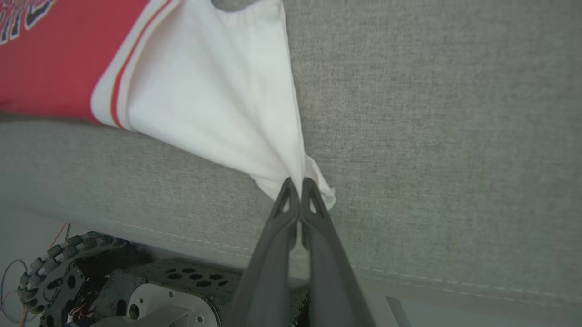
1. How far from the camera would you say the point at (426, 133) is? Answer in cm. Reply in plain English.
The z-distance from the camera to the point at (426, 133) is 9.8 centimetres.
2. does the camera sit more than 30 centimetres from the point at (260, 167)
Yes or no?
No
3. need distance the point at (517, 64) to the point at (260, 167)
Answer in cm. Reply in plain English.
A string stretched from the point at (517, 64) to the point at (260, 167) would measure 11.8 centimetres.
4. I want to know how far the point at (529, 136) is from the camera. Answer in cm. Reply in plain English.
Along the camera's viewing axis, the point at (529, 136) is 9.0 centimetres out.
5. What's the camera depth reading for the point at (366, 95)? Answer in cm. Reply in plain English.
Along the camera's viewing axis, the point at (366, 95) is 10.0 centimetres out.
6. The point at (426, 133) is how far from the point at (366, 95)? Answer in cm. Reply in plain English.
The vector from the point at (366, 95) to the point at (426, 133) has a length of 3.2 centimetres.
